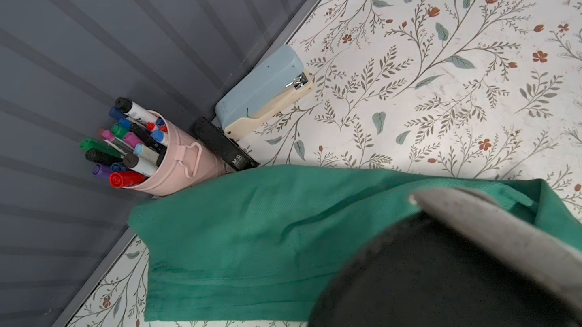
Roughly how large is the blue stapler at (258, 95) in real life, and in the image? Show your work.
True size: about 14.1 cm
Edge pixels: (220, 123), (302, 63)
Apparent size = sqrt((302 - 220)^2 + (123 - 63)^2) = 102 px
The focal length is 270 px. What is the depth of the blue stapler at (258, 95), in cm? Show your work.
Distance from the camera = focal length * true size / apparent size = 270 * 14.1 / 102 = 37.3 cm
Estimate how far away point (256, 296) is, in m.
0.36
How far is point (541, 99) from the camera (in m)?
0.33
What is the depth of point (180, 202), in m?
0.35
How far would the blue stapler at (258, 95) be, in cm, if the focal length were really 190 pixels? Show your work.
Distance from the camera = focal length * true size / apparent size = 190 * 14.1 / 102 = 26.3 cm
